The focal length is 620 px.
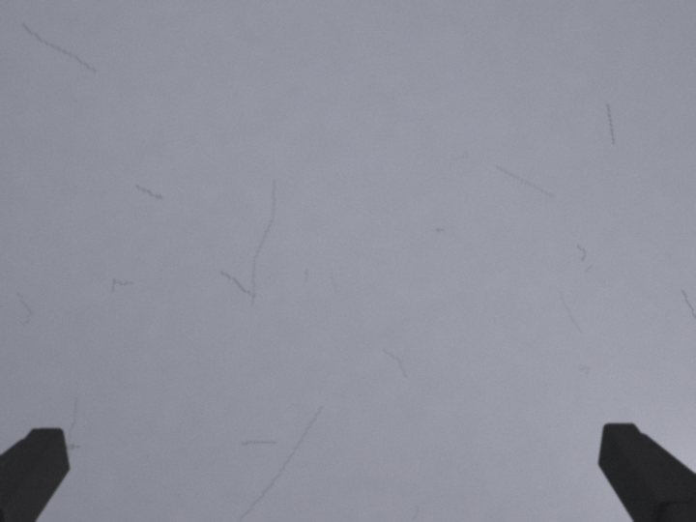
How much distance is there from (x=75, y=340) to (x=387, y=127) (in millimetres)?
86

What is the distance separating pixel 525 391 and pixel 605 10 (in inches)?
3.98

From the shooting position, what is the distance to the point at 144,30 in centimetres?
13.5

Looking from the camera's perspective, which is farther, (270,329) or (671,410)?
(671,410)

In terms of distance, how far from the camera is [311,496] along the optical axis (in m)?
0.15

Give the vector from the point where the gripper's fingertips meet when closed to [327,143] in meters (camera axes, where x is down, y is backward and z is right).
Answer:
(-0.059, -0.042, -0.003)

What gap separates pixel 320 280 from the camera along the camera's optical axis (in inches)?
5.84

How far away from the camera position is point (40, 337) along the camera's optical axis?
0.13 metres

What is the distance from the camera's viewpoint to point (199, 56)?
13.8cm

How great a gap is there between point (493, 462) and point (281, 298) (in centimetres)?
7.1

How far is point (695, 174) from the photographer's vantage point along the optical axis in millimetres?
171

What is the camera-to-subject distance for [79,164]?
0.439ft

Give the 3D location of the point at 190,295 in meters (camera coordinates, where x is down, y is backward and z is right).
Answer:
(0.008, -0.141, -0.036)

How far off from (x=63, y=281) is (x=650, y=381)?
0.502 ft

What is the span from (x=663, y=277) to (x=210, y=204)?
0.404ft

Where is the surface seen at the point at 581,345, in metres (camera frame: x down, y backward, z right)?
(0.023, -0.167, 0.062)

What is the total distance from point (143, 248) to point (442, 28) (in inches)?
3.45

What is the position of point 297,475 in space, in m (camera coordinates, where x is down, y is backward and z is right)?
(0.052, -0.150, -0.012)

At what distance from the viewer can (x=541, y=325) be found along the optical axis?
0.536 ft

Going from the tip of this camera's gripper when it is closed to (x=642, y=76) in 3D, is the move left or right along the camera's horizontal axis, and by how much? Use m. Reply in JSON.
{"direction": "right", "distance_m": 0.080}

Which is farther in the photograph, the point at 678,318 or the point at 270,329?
the point at 678,318

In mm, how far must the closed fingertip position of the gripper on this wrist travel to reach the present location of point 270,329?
47

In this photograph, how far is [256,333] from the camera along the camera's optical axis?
0.14 m
